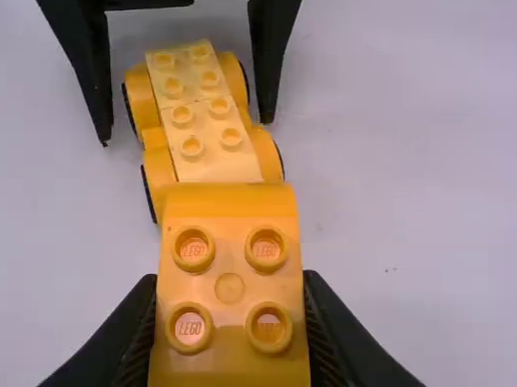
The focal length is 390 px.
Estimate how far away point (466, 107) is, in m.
0.224
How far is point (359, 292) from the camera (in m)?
0.167
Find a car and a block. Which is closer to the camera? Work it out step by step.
Car: pixel (196, 121), depth ≈ 16.3 cm
Block: pixel (229, 289), depth ≈ 8.2 cm
Comparison: 8.2 < 16.3
Closer to the camera: block
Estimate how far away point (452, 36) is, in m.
0.255
